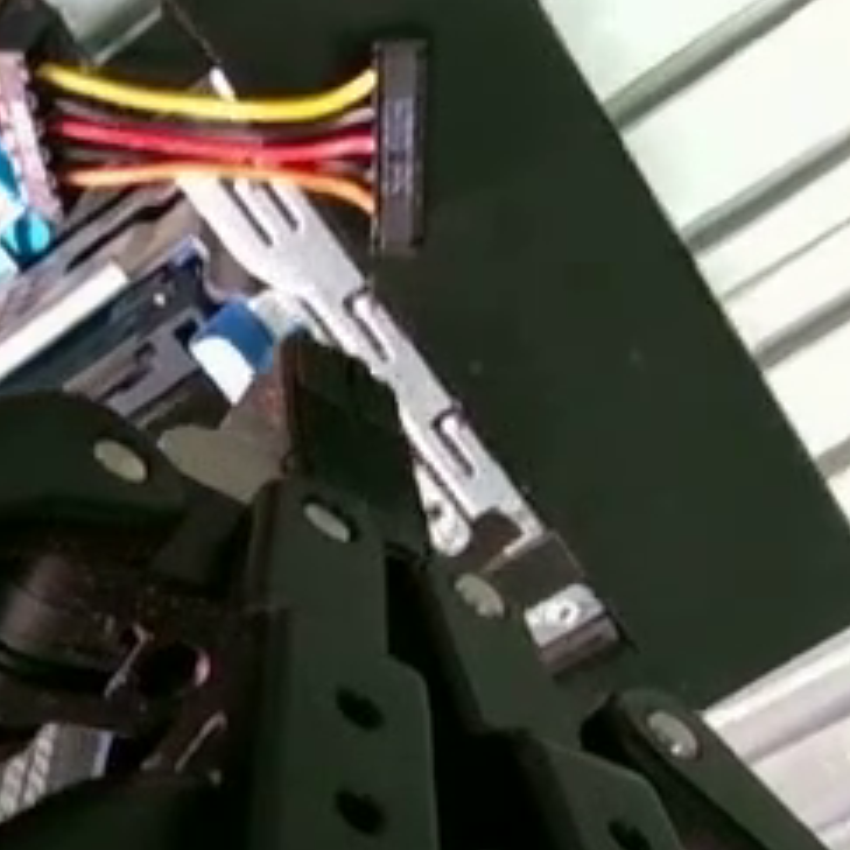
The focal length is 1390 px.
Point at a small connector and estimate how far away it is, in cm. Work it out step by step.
Position in the image: (397, 106)
Opposite edges: (398, 253), (401, 40)
Size in the image = sqrt((401 - 398)^2 + (253 - 40)^2) = 213 px
Physical size ≈ 2.4 cm
Distance = focal length * physical size / size in the image = 1390 * 2.4 / 213 = 15.7 cm
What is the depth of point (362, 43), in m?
0.169
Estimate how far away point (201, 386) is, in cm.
21.1
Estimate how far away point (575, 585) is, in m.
0.212
